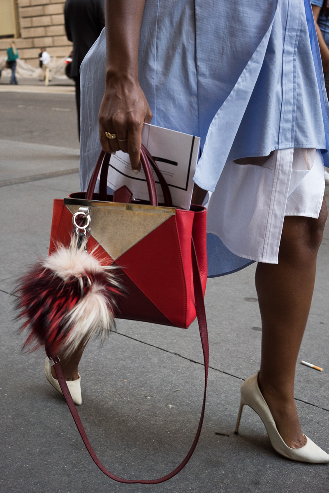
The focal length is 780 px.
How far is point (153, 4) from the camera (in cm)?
135.3
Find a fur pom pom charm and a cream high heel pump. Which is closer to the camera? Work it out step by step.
Fur pom pom charm: at (67, 299), depth ≈ 124.2 cm
Cream high heel pump: at (69, 383), depth ≈ 165.2 cm
Depths: 124.2 < 165.2
Closer to the camera: fur pom pom charm
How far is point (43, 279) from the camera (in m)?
1.270
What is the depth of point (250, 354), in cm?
189.8
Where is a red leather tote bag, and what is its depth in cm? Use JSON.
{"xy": [140, 263], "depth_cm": 129.7}
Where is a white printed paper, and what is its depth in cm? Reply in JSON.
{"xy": [166, 159], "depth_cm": 134.9}
